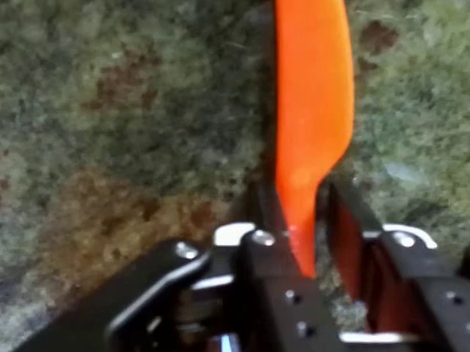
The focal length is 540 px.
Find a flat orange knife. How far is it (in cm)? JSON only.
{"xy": [313, 74], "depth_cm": 15.2}
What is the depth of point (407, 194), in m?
0.175
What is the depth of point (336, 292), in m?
0.186
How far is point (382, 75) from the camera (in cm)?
16.0
